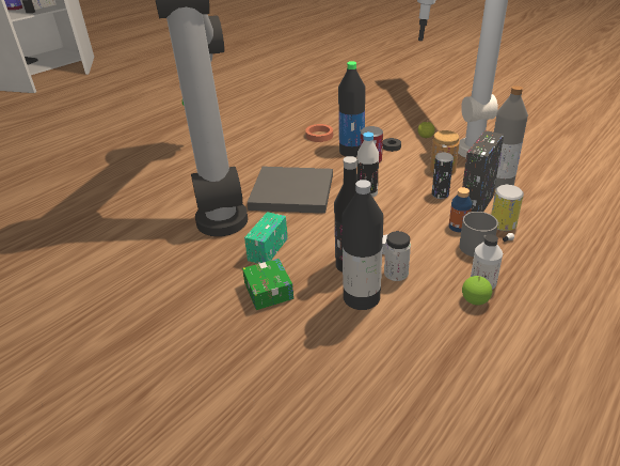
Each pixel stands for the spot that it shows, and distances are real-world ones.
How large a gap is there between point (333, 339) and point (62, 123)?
1535 millimetres

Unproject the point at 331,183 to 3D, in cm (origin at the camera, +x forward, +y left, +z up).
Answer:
(167.5, -6.8, 15.6)

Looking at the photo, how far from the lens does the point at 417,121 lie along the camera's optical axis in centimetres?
202.5

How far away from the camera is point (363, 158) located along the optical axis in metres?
1.529

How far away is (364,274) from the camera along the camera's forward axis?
1.161m

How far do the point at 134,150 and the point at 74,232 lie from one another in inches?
19.13

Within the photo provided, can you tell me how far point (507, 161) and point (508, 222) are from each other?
0.232 m

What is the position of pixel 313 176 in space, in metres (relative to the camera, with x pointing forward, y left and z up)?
(1.661, -0.011, 0.175)

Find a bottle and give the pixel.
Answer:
[459,208]

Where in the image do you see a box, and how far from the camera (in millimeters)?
(268,283), 1242 millimeters

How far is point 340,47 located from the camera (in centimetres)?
278.6

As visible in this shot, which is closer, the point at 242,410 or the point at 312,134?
the point at 242,410

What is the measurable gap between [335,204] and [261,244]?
0.221m

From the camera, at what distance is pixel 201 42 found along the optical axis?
51.09 inches

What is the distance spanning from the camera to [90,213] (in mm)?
1604

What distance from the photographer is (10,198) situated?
1691 millimetres

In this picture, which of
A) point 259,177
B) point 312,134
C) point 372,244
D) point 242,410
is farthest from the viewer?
point 312,134

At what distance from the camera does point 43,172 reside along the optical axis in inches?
71.38

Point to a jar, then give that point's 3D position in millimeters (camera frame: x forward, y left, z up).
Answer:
(397, 255), at (1244, -206, -54)
